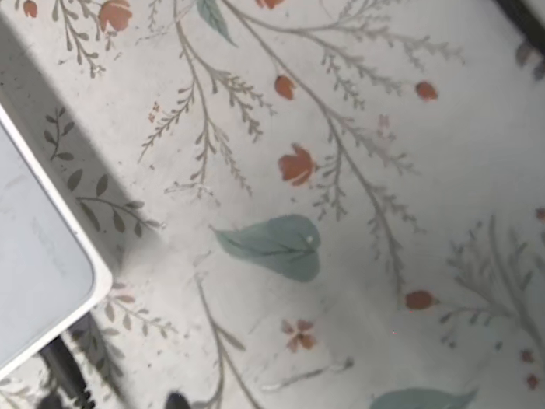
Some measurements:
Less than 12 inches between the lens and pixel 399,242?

Yep.

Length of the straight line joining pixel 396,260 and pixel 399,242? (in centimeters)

0.5 centimeters.

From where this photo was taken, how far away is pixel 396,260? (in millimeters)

187 millimeters.

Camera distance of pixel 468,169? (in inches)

7.5 inches.

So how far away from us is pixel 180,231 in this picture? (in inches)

6.9 inches.

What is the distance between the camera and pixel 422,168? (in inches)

7.4 inches.

